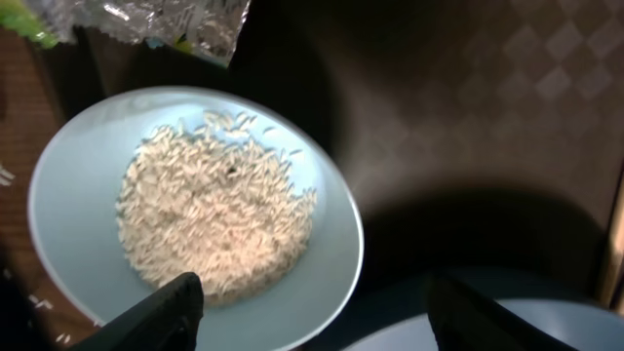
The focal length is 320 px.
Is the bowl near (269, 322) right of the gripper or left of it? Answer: Left
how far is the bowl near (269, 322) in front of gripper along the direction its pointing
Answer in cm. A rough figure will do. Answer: 3 cm
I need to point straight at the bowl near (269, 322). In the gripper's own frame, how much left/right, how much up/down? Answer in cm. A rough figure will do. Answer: Left by 2 cm / down by 5 cm
